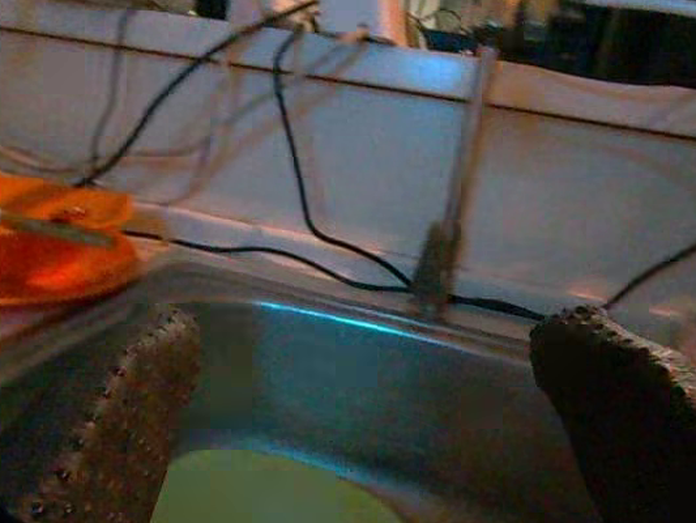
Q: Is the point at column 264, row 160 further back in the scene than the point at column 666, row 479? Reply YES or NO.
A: YES
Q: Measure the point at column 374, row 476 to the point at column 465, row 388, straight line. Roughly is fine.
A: 12 cm
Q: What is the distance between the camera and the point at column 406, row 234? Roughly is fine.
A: 53 cm
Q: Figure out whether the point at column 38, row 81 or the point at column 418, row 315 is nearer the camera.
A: the point at column 418, row 315
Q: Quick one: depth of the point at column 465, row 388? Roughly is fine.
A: 45 cm
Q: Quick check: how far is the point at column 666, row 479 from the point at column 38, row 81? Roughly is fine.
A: 67 cm
